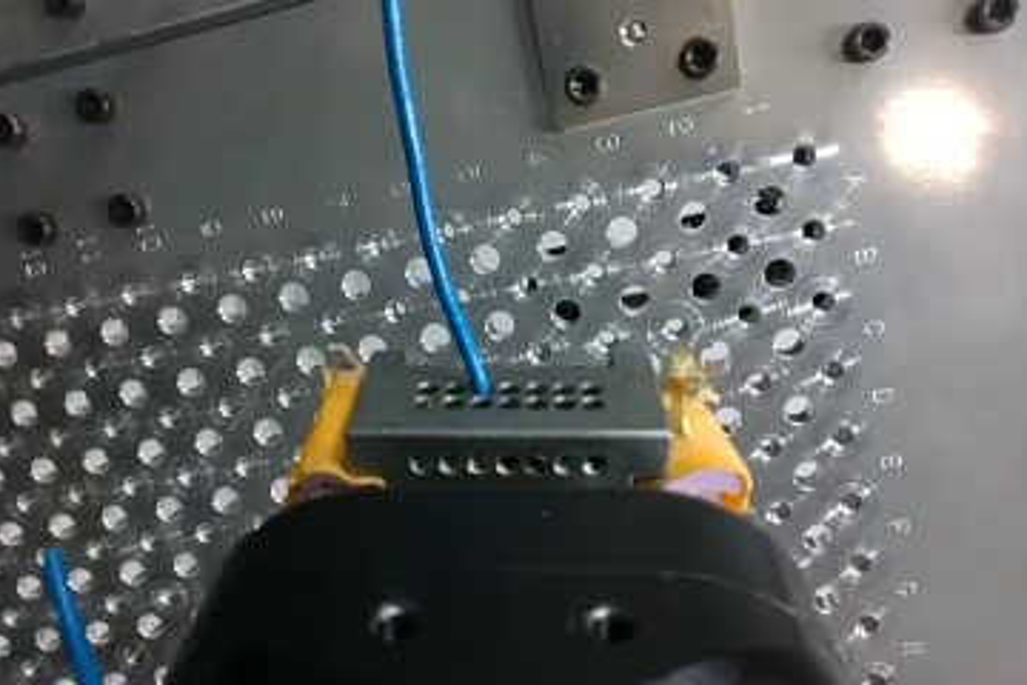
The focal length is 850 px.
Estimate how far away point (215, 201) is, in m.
0.255
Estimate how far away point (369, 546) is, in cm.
8.1
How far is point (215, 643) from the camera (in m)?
0.071
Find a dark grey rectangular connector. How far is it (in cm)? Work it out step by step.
Pixel: (569, 426)
Edges: (352, 419), (666, 423)
Span in pixels = √((666 - 352)² + (423 - 419)²) = 314 px
True span ≈ 4.2 cm
Distance = focal length · true span / span in pixels = 850 · 4.2 / 314 = 11.4 cm
